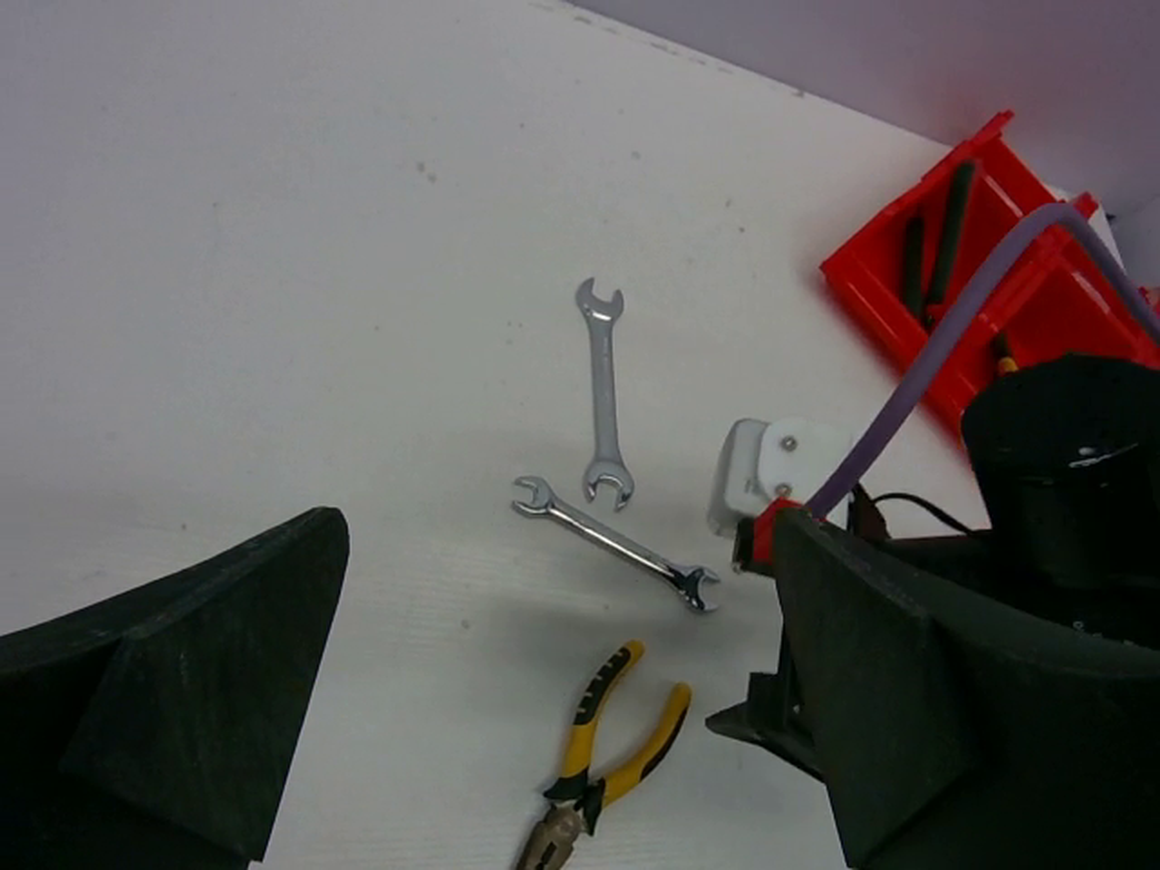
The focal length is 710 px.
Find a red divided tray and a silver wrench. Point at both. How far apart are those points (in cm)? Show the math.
Red divided tray: pixel (1053, 307), depth ≈ 62.0 cm
Silver wrench: pixel (686, 579), depth ≈ 43.9 cm
Difference across the image ≈ 40.8 cm
Depth difference = 62.0 − 43.9 = 18.1 cm
Distance = √(difference across the image² + depth difference²) = √(40.8² + 18.1²) = 44.6 cm
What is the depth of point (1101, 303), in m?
0.60
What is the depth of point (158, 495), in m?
0.35
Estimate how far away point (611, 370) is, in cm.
48.2
